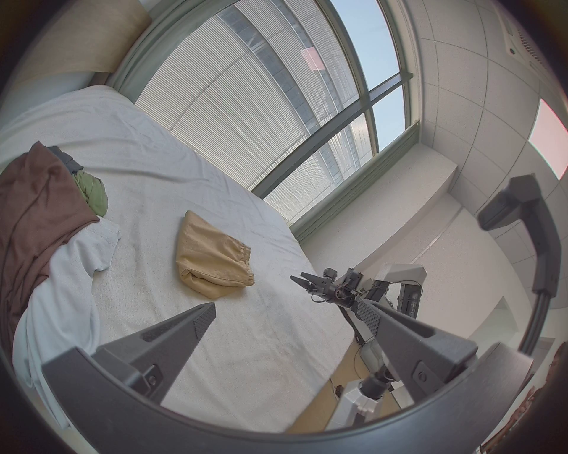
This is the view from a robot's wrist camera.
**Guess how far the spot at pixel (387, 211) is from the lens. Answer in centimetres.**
approximately 188.3 cm

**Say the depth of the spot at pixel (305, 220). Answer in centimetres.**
approximately 197.6 cm

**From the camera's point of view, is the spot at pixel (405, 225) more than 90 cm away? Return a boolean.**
true

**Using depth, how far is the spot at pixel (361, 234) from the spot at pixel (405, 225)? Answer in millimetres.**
approximately 643 mm

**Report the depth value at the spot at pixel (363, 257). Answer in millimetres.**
approximately 1891 mm

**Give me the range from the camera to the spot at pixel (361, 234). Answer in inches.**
approximately 77.5 in

